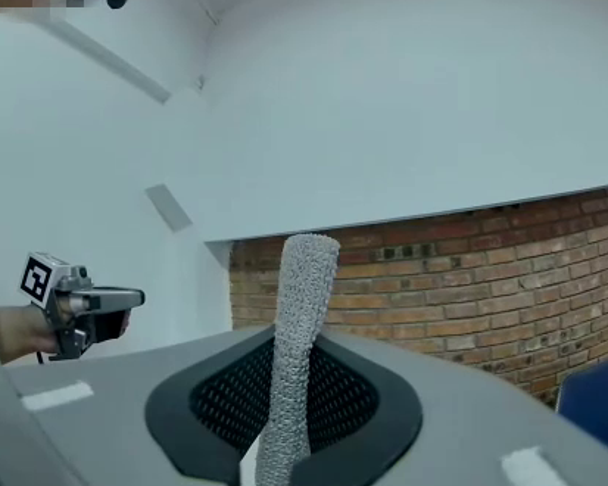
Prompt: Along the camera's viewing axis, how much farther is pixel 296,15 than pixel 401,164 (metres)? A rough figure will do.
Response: Roughly 0.19 m

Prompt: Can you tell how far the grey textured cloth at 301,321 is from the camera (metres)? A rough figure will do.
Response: Roughly 0.09 m

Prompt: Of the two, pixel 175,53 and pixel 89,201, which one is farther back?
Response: Pixel 175,53

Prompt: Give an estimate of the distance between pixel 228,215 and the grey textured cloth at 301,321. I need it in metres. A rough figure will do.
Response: Roughly 0.89 m

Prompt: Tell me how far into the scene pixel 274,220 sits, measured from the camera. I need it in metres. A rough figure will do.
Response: Roughly 0.83 m

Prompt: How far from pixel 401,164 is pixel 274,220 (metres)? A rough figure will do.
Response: Roughly 0.49 m

